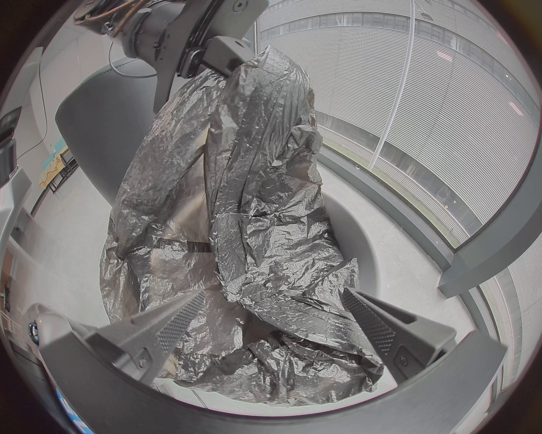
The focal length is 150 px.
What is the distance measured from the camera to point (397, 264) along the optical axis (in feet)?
1.004

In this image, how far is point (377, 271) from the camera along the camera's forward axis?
0.422ft

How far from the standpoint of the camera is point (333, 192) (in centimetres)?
47.3

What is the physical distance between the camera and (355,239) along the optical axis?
0.545 ft
